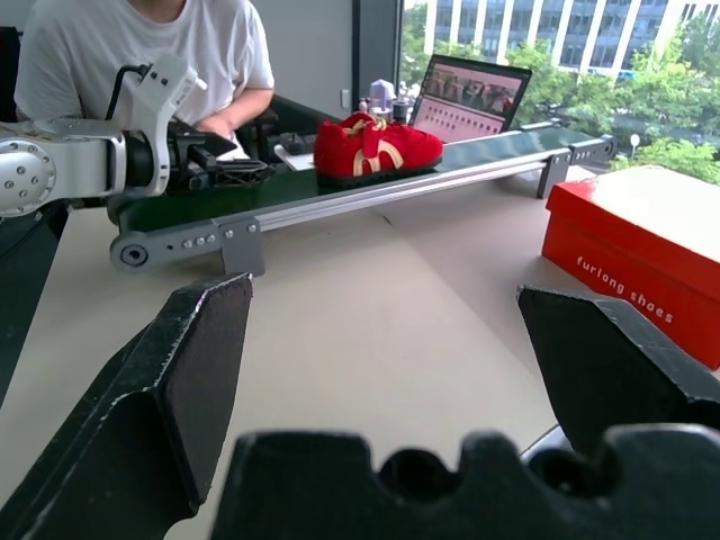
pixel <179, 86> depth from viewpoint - 13.7 inches
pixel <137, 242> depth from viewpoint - 13.2 inches
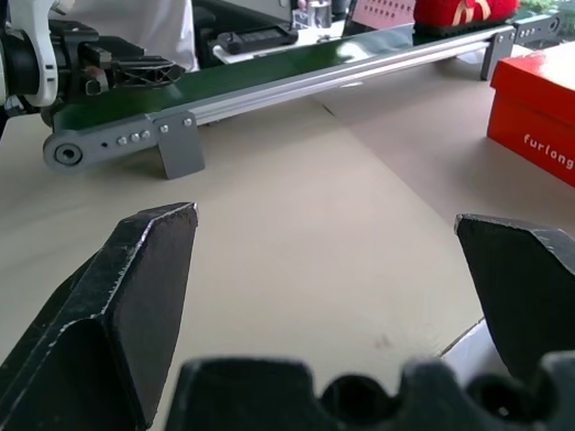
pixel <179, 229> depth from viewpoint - 3.6 inches
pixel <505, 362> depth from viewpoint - 3.1 inches
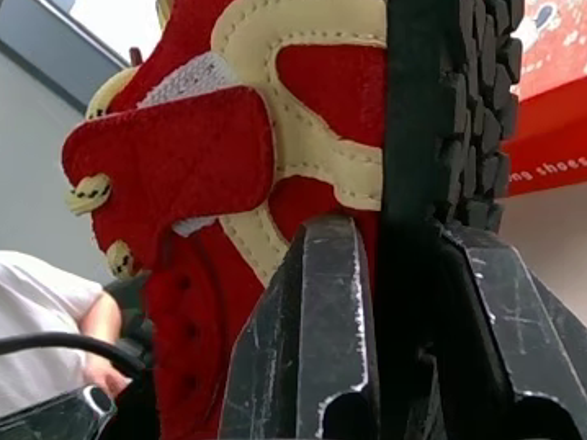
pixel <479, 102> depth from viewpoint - 4.4 inches
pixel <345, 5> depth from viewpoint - 4.2 inches
